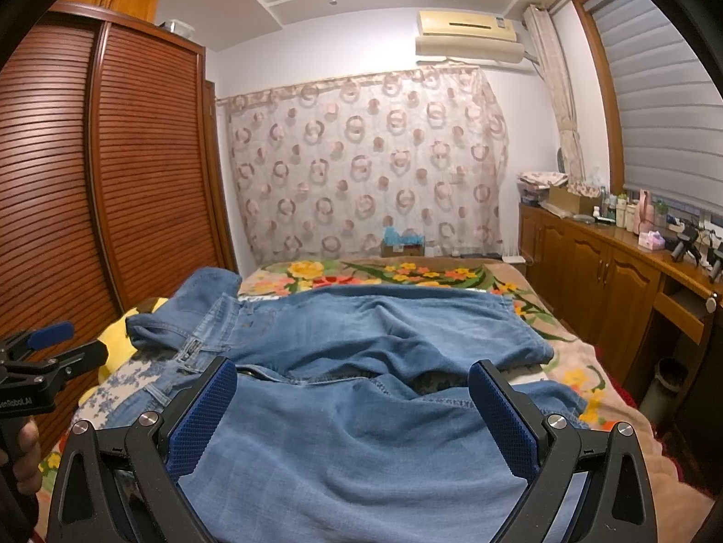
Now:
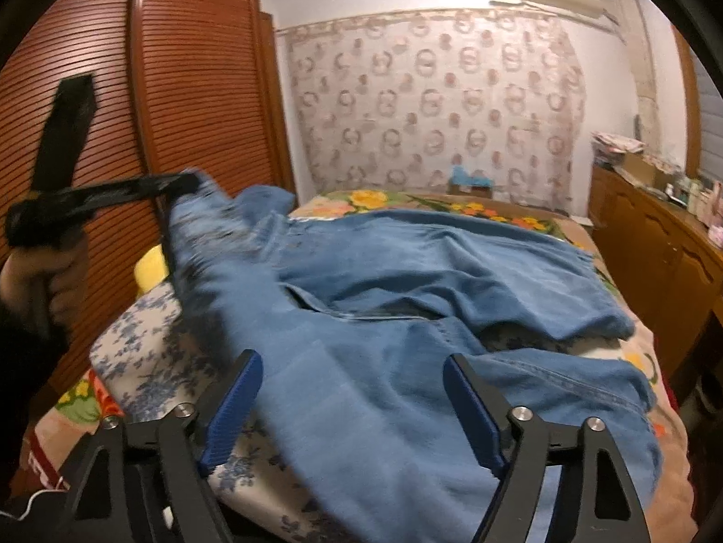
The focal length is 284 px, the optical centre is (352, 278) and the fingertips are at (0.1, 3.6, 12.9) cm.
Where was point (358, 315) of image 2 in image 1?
[311, 381]
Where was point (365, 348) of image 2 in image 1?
[321, 406]
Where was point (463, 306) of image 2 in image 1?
[396, 364]
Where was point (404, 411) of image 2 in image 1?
[360, 448]
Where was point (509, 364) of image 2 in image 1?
[437, 402]
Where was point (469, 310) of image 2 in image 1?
[401, 366]
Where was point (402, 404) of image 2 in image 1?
[357, 443]
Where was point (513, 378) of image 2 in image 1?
[441, 412]
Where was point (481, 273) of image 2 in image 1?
[408, 335]
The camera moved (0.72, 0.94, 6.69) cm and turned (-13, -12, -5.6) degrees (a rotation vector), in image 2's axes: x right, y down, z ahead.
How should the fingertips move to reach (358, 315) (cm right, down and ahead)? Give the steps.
In image 1: (311, 381)
Lens distortion: small
With the camera's turn undone = (311, 381) rotated by (13, 12, 5.6) degrees = (365, 310)
Parallax in x = 365 - 358 = 7 px, too small to triangulate
Estimated depth ≈ 27.8 cm
Right of the camera = (x - centre x) · depth / focal length = (358 - 352) · 27.8 / 284 = 0.6 cm
Down from the camera = (y - centre y) · depth / focal length = (315 - 278) · 27.8 / 284 = 3.6 cm
Offset = (right, down, depth) - fingertips = (0.6, 3.6, 27.8) - (0.1, 3.6, 12.9) = (0.5, 0.0, 14.9) cm
Between the fingers? no
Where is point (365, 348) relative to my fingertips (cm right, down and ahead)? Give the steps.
In image 1: (321, 406)
Lens distortion: too large to triangulate
Estimated depth ≈ 22.1 cm
Right of the camera ≈ 1.1 cm
Down from the camera ≈ 5.6 cm
Offset = (right, down, depth) - fingertips = (1.1, 5.6, 22.1) - (0.1, 3.6, 12.9) = (1.0, 2.0, 9.2) cm
Between the fingers? no
